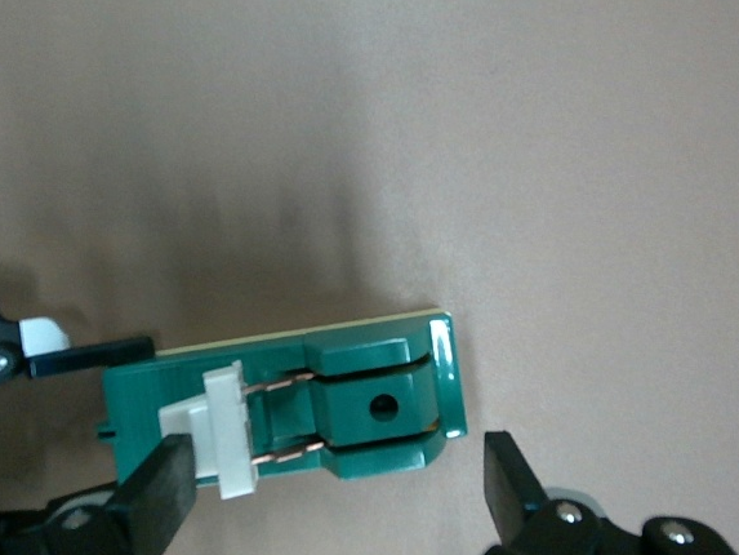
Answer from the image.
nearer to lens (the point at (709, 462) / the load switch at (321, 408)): load switch at (321, 408)
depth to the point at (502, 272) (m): 0.200
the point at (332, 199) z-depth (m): 0.195
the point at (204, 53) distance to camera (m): 0.191
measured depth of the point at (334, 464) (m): 0.155
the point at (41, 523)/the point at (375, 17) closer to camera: point at (41, 523)
